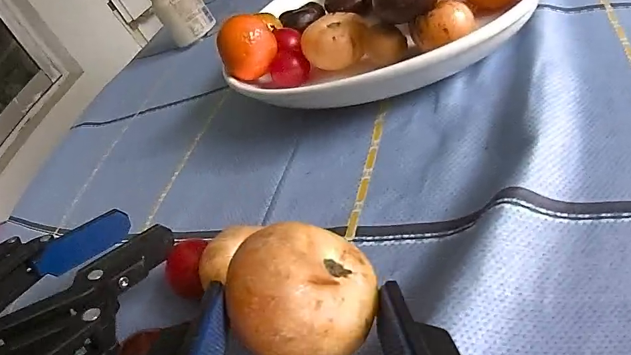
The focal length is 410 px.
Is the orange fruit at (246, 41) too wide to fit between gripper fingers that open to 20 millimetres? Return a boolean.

True

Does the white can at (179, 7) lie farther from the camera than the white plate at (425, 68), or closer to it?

Farther

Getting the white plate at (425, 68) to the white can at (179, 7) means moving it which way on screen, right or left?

Left

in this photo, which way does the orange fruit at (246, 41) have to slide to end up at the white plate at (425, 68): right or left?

Right

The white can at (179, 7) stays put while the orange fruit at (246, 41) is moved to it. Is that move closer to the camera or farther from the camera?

Farther

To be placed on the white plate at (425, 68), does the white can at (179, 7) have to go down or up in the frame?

Down

